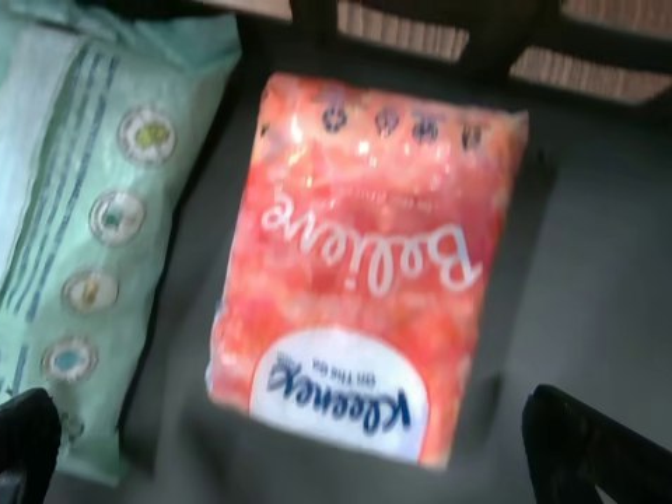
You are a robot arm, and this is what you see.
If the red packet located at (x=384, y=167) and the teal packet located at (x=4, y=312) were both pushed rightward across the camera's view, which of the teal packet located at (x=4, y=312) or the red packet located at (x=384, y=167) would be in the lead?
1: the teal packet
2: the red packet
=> 2
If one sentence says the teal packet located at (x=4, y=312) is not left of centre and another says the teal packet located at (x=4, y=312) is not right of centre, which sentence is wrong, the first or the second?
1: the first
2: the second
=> 1
